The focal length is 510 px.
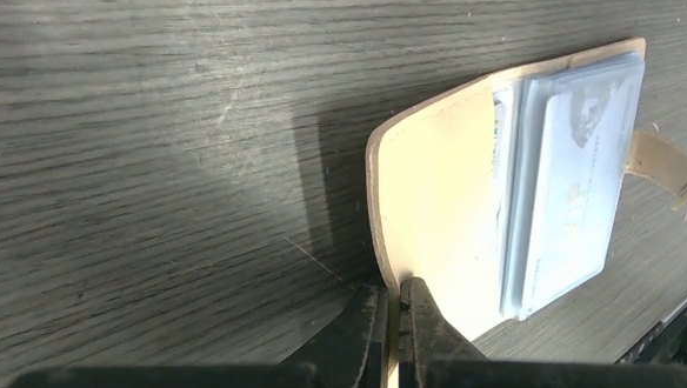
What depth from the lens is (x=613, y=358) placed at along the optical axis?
0.330 m

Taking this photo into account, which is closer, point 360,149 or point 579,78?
point 360,149

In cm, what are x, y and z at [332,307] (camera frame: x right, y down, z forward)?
(-0.3, 3.2, 14.2)

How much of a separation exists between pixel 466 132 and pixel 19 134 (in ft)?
0.340

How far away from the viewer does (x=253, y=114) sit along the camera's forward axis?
0.110 meters

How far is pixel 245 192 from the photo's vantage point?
0.114 meters

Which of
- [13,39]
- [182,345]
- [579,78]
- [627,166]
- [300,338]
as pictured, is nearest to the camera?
[13,39]

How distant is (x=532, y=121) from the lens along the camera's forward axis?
0.513ft

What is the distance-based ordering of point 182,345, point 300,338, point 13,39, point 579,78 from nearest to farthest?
1. point 13,39
2. point 182,345
3. point 300,338
4. point 579,78

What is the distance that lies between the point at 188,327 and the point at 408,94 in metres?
0.078

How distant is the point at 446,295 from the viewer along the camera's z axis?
0.156 m

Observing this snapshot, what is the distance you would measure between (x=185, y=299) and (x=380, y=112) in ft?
0.211

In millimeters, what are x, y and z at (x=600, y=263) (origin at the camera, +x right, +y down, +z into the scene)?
(111, 30, 207)

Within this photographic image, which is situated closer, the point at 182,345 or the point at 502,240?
the point at 182,345

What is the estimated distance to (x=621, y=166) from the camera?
0.628 ft

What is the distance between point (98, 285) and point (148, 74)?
4.1 cm

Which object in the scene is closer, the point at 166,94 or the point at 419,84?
the point at 166,94

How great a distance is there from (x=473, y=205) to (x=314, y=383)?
0.122 meters

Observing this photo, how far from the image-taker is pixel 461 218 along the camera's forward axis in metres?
0.151

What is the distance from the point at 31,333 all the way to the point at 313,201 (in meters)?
0.062

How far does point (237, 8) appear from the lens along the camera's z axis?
0.101m

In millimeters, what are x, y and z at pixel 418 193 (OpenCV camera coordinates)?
(20, 0, 136)

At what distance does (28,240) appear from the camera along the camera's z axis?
0.302ft
